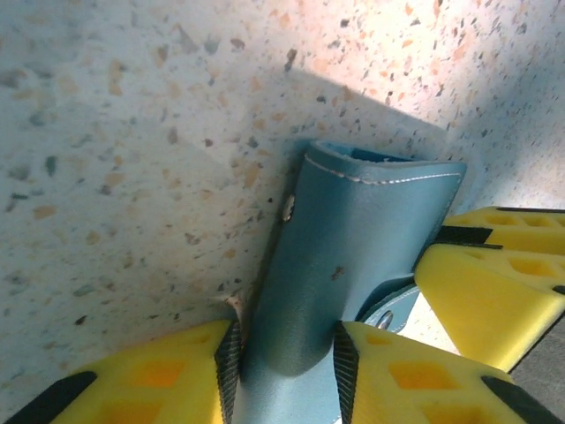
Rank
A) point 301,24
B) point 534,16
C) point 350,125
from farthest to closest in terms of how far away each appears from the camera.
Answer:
point 534,16, point 350,125, point 301,24

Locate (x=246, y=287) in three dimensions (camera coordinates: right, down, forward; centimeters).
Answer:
(-0.9, 2.0, 9.1)

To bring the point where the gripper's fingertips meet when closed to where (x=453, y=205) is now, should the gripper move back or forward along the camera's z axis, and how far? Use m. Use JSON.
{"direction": "forward", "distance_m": 0.056}

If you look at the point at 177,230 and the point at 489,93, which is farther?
the point at 489,93

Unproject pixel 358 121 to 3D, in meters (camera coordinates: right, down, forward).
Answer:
(0.020, -0.023, 0.088)

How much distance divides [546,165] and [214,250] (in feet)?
0.735

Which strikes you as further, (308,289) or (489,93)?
(489,93)

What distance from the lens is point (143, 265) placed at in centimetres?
6.9

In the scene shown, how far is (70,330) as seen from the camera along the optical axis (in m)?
0.066

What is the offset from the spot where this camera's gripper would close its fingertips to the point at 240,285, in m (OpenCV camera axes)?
(-0.012, -0.015, -0.004)

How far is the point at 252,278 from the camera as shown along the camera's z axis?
9.1 cm

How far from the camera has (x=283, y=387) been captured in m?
0.091

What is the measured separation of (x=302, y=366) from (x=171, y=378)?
40mm

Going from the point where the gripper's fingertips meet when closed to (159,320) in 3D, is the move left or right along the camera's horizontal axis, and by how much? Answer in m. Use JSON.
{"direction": "left", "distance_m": 0.029}

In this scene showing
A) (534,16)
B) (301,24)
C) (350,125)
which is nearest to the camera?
(301,24)

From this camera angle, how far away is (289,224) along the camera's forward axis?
78 mm

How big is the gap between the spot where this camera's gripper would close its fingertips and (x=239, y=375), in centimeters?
1.7

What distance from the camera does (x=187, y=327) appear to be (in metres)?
0.084

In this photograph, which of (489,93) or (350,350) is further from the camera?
(489,93)

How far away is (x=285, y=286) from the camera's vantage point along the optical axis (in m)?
0.079

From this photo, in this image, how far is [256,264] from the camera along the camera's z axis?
89mm

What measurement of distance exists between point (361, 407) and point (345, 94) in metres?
0.066

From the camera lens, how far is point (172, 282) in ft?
0.247

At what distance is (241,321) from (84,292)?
45mm

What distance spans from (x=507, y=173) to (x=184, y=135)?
17.2 cm

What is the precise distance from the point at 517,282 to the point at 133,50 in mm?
101

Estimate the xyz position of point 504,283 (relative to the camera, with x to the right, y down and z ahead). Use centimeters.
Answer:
(6.0, 1.9, 9.1)
